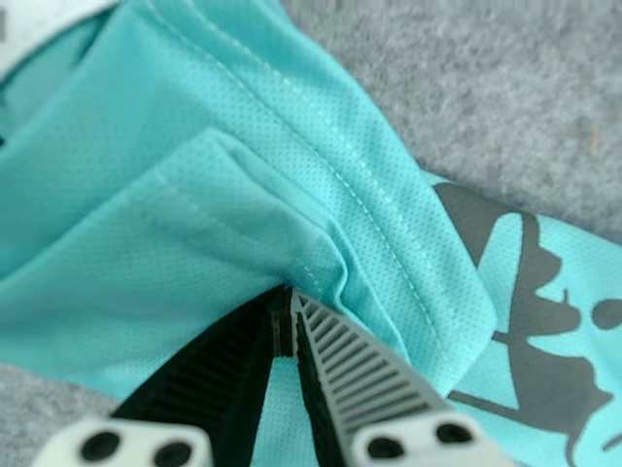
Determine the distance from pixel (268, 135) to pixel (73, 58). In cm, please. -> 4.9 centimetres.
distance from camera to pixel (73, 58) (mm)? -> 106 millimetres.
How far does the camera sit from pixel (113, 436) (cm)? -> 7.2 centimetres.
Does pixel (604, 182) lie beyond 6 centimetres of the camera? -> Yes.
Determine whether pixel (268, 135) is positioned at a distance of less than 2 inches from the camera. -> No.
